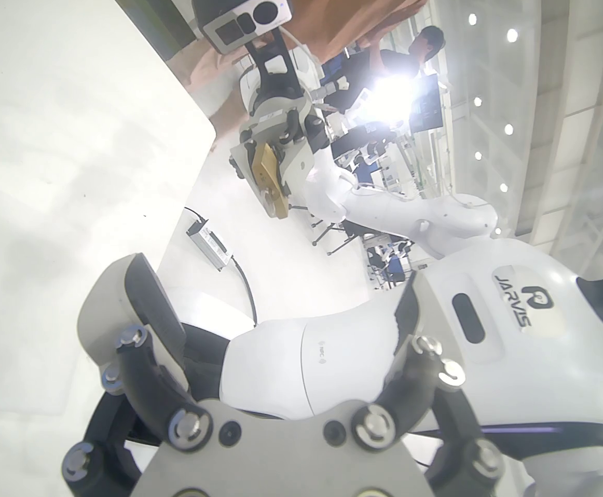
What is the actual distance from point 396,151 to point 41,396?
564.3 cm

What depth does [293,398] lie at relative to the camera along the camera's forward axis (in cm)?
40.7

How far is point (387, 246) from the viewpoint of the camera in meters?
5.115

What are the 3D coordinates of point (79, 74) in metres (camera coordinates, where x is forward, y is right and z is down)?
(0.349, -0.341, -0.269)

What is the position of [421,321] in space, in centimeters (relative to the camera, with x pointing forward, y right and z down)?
(9.4, 4.6, 2.8)

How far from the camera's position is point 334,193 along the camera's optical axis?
562 millimetres

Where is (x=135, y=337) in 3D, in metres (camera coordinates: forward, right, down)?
(0.072, -0.051, 0.027)

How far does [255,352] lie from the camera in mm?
479

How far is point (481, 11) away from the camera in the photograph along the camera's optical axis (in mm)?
3670

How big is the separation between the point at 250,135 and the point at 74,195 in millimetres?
266

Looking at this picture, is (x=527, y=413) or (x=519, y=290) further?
(x=519, y=290)

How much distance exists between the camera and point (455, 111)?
517.2 centimetres

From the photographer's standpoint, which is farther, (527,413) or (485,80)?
(485,80)

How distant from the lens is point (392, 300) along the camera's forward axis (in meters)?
0.415

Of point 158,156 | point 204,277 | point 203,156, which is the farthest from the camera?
point 204,277

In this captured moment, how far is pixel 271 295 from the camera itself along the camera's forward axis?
181.1 centimetres

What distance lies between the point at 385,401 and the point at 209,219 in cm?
152.4

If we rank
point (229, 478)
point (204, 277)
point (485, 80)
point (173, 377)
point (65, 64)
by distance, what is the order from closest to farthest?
1. point (229, 478)
2. point (173, 377)
3. point (65, 64)
4. point (204, 277)
5. point (485, 80)

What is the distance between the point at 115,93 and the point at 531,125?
18.646 ft

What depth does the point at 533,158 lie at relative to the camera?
4365mm

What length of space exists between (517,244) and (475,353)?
7.60 inches

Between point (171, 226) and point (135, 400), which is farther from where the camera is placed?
point (171, 226)

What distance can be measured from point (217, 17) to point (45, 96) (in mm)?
315
